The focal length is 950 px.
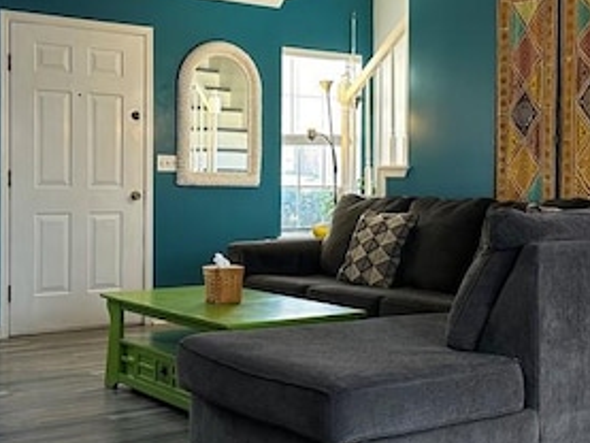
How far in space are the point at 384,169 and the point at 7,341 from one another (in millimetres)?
2630

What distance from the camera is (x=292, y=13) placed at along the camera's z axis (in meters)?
7.57

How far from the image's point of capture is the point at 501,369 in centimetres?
285

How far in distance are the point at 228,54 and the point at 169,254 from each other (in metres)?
1.55

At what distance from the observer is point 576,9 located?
15.6 feet

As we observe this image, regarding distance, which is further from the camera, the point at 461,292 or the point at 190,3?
the point at 190,3

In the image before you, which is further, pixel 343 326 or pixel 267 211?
pixel 267 211

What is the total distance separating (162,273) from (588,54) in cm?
352

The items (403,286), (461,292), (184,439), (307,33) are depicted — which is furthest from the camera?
(307,33)

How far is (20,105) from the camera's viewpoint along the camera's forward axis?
627 centimetres

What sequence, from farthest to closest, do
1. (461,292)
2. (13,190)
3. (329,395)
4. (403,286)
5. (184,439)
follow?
(13,190) → (403,286) → (184,439) → (461,292) → (329,395)

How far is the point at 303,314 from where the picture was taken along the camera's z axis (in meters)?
4.02

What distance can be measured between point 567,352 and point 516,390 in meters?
0.24

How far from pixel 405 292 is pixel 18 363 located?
2259 mm

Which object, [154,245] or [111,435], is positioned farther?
[154,245]

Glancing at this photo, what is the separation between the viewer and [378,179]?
6262 millimetres

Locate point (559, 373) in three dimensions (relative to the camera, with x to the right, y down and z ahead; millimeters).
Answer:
(838, 482, 2981)

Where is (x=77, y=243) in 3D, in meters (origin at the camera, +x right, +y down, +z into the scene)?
(-1.46, 0.15, 6.56)

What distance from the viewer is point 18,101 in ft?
20.6

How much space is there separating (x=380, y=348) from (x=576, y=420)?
688 mm

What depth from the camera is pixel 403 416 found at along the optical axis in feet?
8.59

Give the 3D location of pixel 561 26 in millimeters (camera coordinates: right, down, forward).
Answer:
(1380, -1010, 4836)

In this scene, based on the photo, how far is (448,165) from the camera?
5.68 meters
